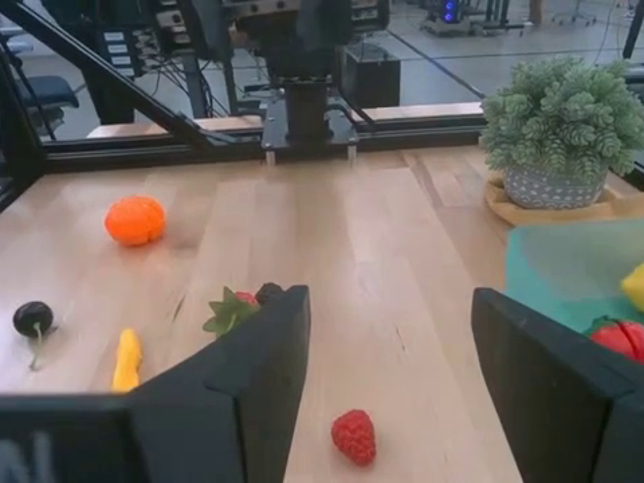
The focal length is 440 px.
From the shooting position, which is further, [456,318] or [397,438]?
[456,318]

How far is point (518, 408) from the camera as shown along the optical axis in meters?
0.081

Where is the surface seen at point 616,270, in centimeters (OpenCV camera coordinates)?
(22.5, 2.2, 31.4)

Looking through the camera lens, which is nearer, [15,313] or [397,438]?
[397,438]

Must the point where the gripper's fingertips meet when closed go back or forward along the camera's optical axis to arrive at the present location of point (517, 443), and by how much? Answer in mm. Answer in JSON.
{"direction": "back", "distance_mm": 26}

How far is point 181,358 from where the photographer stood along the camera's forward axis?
306mm

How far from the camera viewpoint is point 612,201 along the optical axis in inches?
15.78

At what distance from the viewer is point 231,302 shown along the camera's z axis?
30.2 centimetres

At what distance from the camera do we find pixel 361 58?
8.048 ft

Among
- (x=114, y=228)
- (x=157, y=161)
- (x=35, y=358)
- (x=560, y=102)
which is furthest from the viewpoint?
(x=157, y=161)

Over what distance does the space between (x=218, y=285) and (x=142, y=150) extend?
303mm

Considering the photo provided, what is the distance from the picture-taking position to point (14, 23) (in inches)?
19.68

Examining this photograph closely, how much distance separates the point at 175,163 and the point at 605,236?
50.2 centimetres

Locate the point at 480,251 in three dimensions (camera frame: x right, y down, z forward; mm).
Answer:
(146, 9, 388)

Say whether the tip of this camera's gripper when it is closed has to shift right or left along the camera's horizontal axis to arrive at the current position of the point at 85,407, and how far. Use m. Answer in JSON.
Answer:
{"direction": "left", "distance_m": 0.038}

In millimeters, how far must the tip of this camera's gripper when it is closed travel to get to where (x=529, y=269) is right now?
192

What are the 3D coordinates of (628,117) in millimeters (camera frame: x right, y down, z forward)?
(255, -103, 339)

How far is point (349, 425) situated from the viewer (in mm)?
233

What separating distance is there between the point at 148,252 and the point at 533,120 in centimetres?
36.8

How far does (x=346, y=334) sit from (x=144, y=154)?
0.407 meters

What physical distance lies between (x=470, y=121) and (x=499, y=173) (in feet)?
0.626

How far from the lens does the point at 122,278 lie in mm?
387

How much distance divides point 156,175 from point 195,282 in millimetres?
243

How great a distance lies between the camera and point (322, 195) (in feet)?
1.628

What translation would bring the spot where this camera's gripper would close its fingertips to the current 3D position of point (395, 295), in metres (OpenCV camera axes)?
(0.040, 0.026, 0.237)

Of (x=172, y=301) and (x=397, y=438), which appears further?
(x=172, y=301)

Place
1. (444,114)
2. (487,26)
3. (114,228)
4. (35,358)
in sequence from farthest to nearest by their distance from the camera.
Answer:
(487,26)
(444,114)
(114,228)
(35,358)
